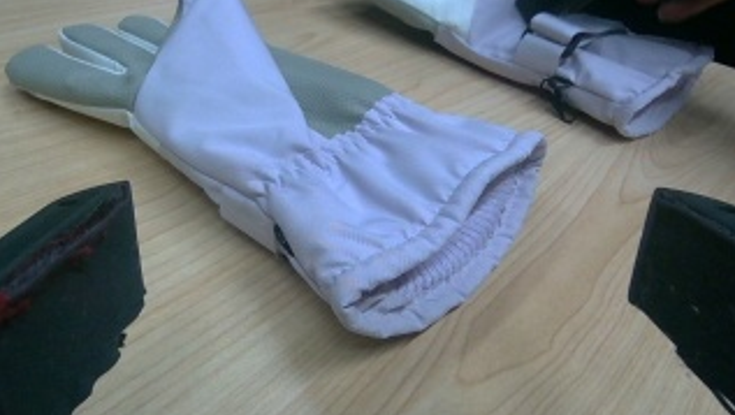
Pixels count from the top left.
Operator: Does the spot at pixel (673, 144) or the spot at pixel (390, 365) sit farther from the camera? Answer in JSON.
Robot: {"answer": "spot at pixel (673, 144)"}
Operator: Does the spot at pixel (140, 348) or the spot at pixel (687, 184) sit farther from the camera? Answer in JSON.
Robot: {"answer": "spot at pixel (687, 184)"}
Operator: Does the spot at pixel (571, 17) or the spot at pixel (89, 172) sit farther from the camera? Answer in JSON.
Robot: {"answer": "spot at pixel (571, 17)"}
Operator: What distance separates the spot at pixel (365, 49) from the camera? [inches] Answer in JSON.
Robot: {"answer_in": 13.1}
